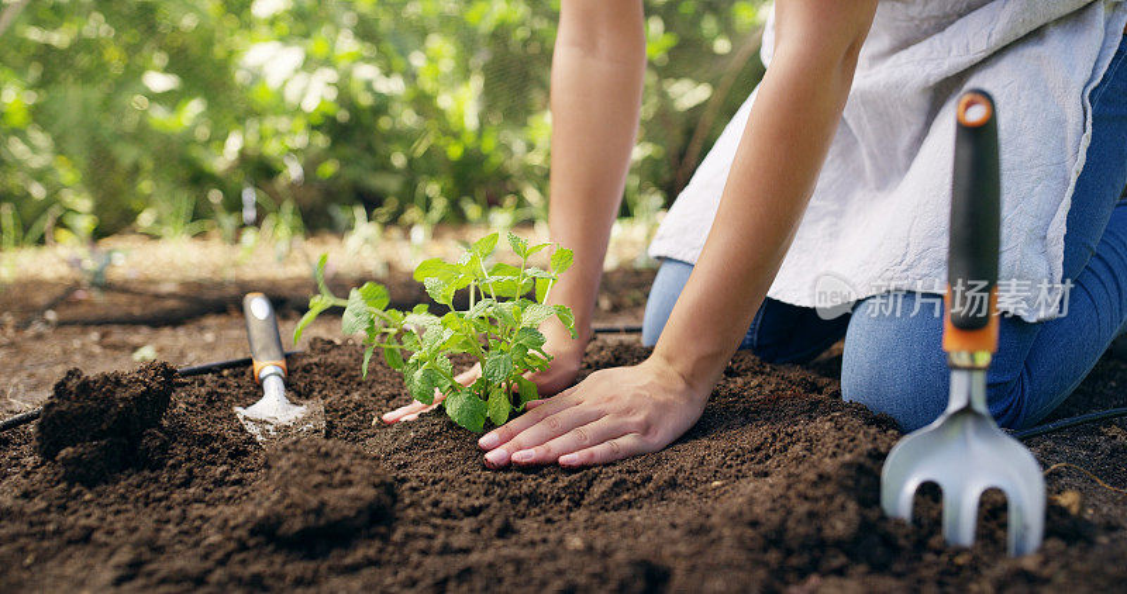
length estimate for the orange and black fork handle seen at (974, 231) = 140 millimetres
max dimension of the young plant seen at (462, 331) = 203 millimetres
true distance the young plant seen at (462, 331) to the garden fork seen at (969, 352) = 363 millimetres
